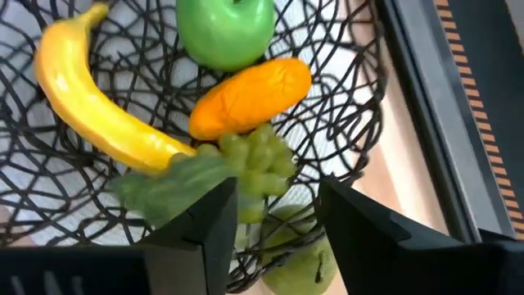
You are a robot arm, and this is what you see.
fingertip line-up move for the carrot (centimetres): left by 2 and up by 2
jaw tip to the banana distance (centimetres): 16
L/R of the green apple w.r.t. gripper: left
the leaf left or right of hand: left
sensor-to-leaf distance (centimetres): 16
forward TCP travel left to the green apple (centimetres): 12
